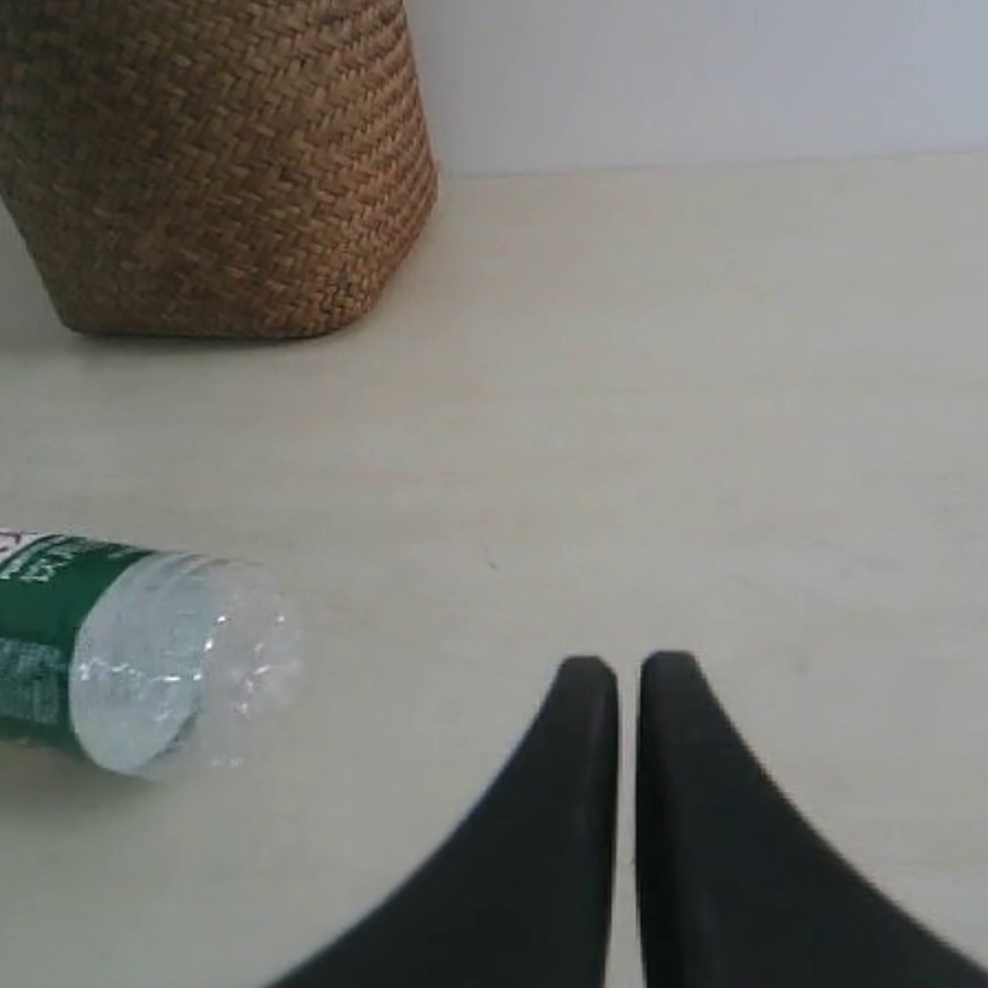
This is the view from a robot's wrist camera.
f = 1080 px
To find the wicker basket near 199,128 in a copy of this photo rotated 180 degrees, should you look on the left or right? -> right
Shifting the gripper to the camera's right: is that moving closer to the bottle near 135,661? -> no
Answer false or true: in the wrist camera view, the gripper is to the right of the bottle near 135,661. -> true
